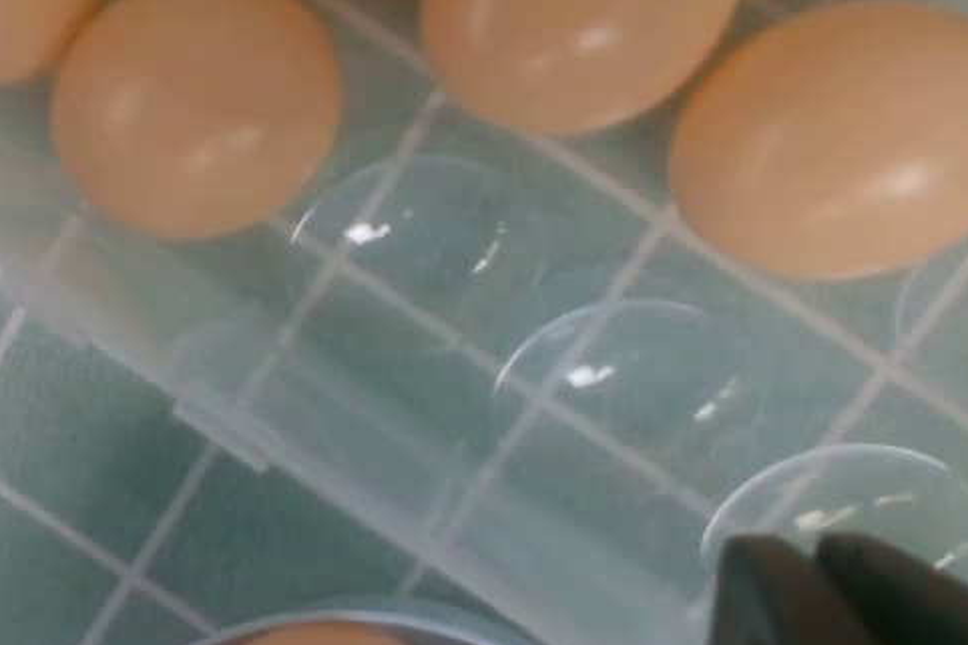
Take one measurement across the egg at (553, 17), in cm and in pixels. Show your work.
Real size ~ 4.8 cm
Edges: (422, 17), (732, 17)
Size in pixels = 732 - 422 = 310 px
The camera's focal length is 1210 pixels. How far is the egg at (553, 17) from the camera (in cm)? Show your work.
Depth = focal length * real size / size in pixels = 1210 * 4.8 / 310 = 18.7 cm
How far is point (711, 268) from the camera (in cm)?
22.4
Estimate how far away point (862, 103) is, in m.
0.18
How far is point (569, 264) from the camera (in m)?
0.23
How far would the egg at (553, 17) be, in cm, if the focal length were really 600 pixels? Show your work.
Depth = focal length * real size / size in pixels = 600 * 4.8 / 310 = 9.3 cm
